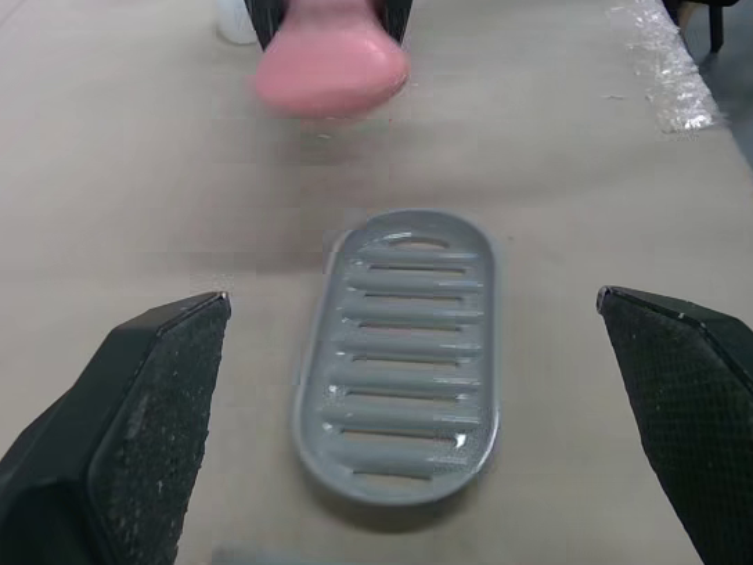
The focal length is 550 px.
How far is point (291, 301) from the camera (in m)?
0.193
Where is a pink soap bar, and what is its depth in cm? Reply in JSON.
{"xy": [341, 56], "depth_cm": 15.2}
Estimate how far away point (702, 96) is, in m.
0.249
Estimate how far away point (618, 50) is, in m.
0.279
